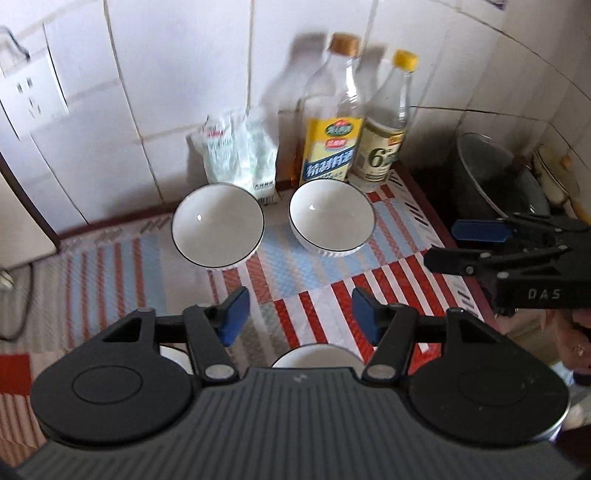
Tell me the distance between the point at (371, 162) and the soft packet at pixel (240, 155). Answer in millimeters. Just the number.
198

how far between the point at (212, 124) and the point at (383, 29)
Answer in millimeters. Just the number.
263

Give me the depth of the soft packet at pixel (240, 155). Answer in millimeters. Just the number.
358

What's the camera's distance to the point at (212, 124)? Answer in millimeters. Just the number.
330

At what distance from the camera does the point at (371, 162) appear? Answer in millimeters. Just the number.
409

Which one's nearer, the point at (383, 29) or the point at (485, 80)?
point at (383, 29)

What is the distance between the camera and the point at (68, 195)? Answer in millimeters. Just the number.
309

